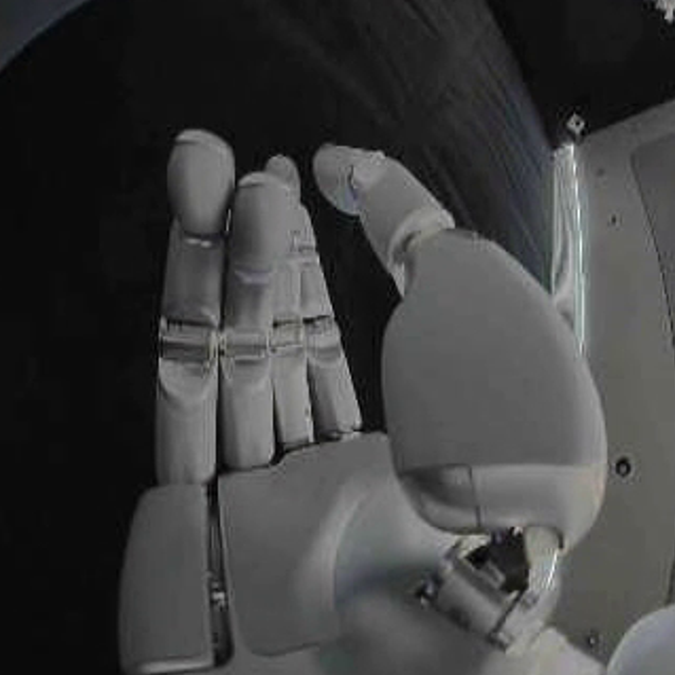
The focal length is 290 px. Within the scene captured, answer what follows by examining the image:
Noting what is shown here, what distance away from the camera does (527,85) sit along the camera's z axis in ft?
6.086

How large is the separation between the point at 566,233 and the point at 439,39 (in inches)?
61.39

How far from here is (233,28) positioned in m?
0.496

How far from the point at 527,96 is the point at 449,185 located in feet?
6.455

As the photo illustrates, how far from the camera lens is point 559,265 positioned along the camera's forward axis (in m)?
1.635

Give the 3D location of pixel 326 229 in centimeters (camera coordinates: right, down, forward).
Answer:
(-2.6, -19.6, 63.1)

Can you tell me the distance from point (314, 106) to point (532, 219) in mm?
1580

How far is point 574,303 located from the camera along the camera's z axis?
141.8 centimetres

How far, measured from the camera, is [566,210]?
1755 millimetres

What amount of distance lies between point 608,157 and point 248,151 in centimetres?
279.2

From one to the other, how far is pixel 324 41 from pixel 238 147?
1.385 feet

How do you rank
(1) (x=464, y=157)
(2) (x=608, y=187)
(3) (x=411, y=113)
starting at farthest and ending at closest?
(2) (x=608, y=187) → (1) (x=464, y=157) → (3) (x=411, y=113)

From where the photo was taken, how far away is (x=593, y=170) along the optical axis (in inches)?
63.91

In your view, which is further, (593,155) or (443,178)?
(593,155)

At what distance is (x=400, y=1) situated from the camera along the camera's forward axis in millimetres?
838

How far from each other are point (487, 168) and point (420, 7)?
2.377 ft

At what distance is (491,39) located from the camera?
1.409 m

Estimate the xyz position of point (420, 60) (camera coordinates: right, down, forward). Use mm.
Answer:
(325, -892, 891)

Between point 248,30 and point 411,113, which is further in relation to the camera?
point 411,113

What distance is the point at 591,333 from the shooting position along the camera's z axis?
1251mm

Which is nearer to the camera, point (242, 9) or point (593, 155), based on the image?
point (242, 9)

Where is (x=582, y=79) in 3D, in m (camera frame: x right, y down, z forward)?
(2.259, -1.806, 1.518)

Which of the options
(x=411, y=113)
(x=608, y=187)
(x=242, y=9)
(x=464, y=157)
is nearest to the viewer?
(x=242, y=9)
